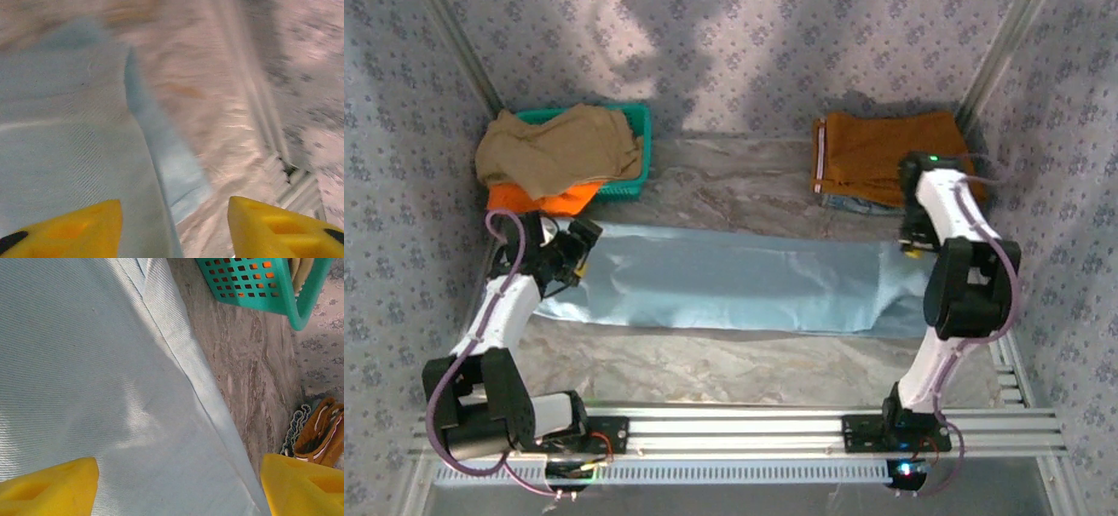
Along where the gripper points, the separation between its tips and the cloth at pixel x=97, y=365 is 2.7 inches.
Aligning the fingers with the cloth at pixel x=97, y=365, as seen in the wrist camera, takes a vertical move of 0.9 inches up.
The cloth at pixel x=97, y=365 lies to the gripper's left.
